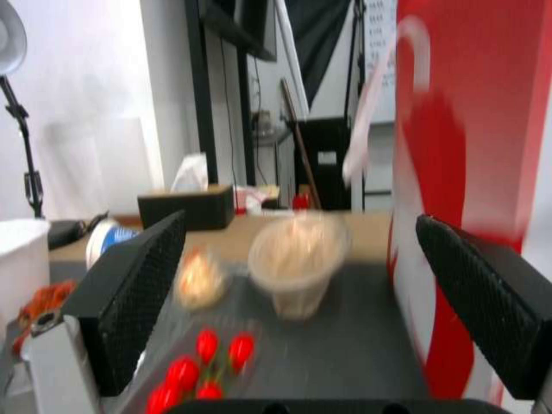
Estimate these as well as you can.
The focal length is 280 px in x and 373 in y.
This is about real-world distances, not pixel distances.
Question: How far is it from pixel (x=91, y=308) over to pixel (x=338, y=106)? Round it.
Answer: 265 cm

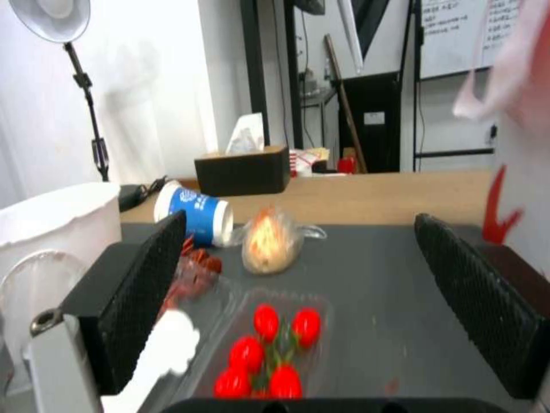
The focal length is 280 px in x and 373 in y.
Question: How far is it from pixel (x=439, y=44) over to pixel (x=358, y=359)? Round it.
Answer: 232 cm

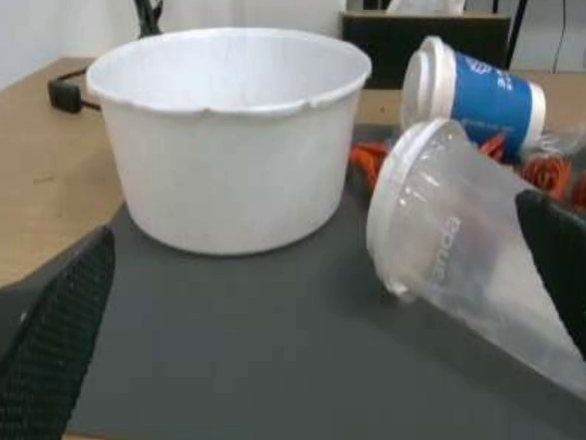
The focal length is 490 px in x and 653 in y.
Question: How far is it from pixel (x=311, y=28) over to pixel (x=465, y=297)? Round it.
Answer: 54 cm

